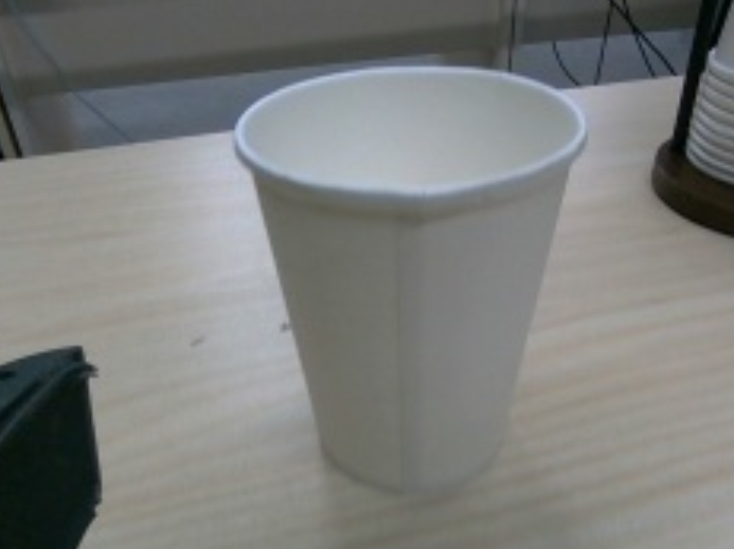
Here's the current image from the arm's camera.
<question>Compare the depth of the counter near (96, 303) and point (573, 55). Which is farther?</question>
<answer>Point (573, 55) sits farther back.</answer>
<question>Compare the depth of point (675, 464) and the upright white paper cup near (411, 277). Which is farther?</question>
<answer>Point (675, 464) sits farther back.</answer>
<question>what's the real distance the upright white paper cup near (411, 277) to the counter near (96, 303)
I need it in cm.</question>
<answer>Approximately 16.1 cm.</answer>
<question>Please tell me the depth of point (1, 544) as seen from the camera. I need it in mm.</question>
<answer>Estimated at 65 mm.</answer>
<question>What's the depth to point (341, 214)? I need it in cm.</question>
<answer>I'd say 12.9 cm.</answer>
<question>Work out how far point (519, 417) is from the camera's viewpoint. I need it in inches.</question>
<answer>Approximately 7.7 in.</answer>
